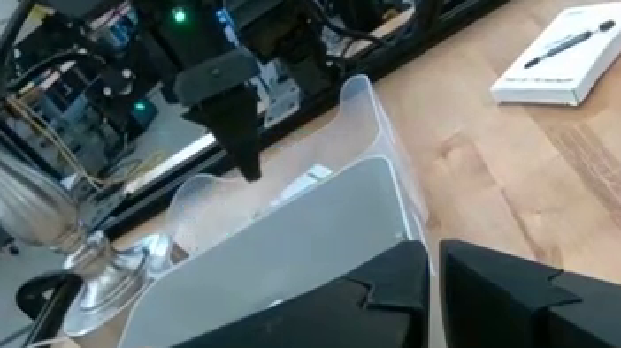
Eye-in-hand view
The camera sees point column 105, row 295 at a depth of 55.3 cm.
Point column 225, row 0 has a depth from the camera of 61.6 cm.
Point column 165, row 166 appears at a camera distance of 79.7 cm.
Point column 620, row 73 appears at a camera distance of 39.0 cm.
